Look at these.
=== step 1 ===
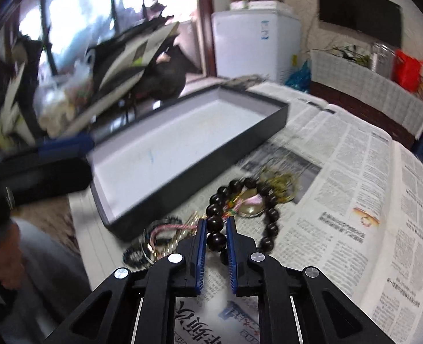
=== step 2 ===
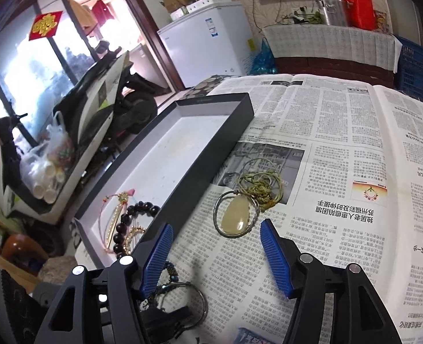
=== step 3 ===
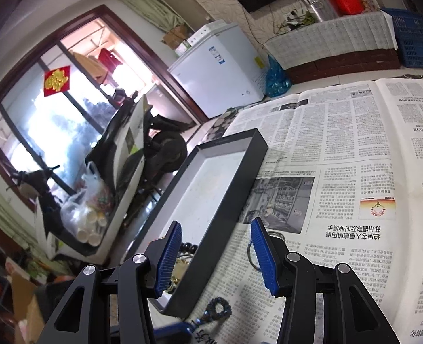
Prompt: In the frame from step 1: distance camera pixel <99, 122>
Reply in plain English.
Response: Around 105.0 centimetres.

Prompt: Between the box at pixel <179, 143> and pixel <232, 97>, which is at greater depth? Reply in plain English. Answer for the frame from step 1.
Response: Pixel <232, 97>, it's more distant.

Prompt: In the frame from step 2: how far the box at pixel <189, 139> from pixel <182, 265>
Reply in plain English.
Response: The distance is about 20.2 centimetres.

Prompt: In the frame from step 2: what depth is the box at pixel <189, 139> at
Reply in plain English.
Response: I'd estimate 29.4 centimetres.

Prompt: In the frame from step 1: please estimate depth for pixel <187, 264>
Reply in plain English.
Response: Roughly 7.4 centimetres from the viewpoint.

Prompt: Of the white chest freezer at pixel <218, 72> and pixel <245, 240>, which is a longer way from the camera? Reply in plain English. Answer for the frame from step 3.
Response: The more distant is the white chest freezer at pixel <218, 72>.

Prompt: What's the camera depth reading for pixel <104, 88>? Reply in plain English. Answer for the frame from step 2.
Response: 93.7 centimetres or so.

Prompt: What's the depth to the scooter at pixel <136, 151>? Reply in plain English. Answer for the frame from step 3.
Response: It's roughly 120.4 centimetres from the lens.

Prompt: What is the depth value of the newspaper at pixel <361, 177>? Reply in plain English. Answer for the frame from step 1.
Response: Looks like 18.1 centimetres.

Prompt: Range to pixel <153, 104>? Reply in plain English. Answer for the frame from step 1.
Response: Depth: 144.8 centimetres.

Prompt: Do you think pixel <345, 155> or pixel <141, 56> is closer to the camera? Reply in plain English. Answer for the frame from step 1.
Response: Pixel <345, 155> is closer to the camera.

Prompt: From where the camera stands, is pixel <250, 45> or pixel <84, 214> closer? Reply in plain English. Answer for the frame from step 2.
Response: Pixel <84, 214> is in front.

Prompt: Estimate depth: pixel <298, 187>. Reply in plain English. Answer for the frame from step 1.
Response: It's about 18.8 centimetres away.

